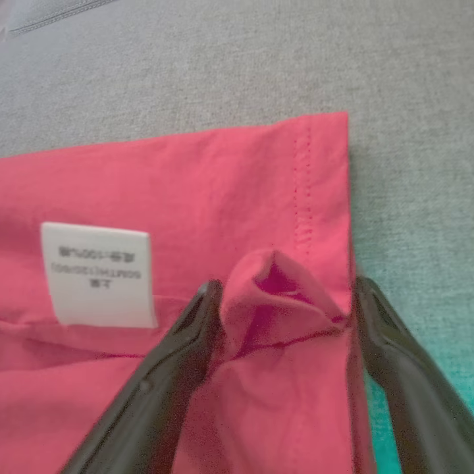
Question: What's the minimum gripper opening that fits around the label?
Answer: 2.7cm

Question: Okay, the label versus the red cloth: which one's closer to the camera?
Answer: The label

